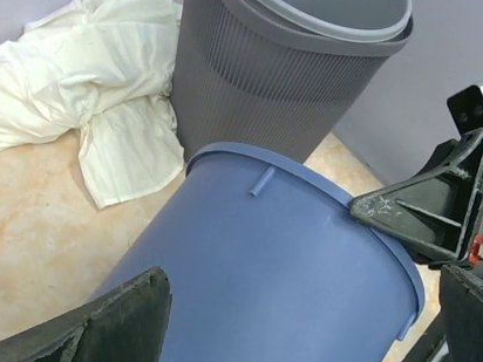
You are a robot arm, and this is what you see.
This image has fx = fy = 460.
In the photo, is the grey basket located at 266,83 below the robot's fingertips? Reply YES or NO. NO
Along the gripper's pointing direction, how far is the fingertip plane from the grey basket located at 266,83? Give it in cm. 35.3
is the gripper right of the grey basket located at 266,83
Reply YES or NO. YES
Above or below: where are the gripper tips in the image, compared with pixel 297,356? above
